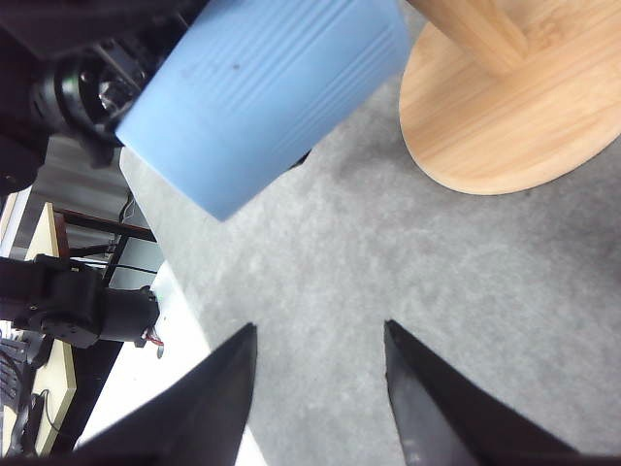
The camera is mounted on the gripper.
Based on this photo, what's the distance between pixel (x=339, y=109) and pixel (x=282, y=323) (centimetres)? Digits only.
23.7

what is distance of pixel (x=208, y=432) to the camera
In centimetres, please. Digits only.
8.3

How far away does pixel (x=284, y=437) sit from the point where this was shot (centimetres)? Digits only.
32.6

Does pixel (x=304, y=23) fall at a range of less than 20 cm from the camera?
Yes

